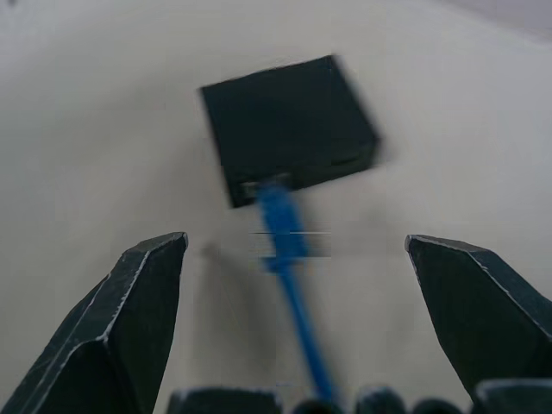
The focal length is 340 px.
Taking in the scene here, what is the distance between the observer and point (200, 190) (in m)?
0.125

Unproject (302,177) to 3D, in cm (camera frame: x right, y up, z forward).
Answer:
(1.1, 1.0, 11.9)

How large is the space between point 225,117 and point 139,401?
92 millimetres

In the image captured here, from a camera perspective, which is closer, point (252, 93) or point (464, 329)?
point (464, 329)

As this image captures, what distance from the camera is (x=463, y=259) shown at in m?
0.074

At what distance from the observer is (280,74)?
0.132 meters

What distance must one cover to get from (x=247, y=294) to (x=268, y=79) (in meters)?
0.080

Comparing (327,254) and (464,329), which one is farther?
(327,254)

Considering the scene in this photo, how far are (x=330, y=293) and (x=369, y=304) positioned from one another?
0.039 feet

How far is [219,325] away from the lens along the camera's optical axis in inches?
4.01

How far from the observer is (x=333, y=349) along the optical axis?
0.319 ft

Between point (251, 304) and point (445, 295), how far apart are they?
5.4cm

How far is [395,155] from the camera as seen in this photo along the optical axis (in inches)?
5.12

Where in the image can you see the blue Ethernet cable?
(290, 259)

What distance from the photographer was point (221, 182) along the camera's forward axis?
0.126 meters

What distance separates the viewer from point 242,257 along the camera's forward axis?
11.3cm

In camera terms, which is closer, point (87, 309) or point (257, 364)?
point (87, 309)

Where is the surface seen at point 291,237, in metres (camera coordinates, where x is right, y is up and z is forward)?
(0.007, -0.010, 0.111)
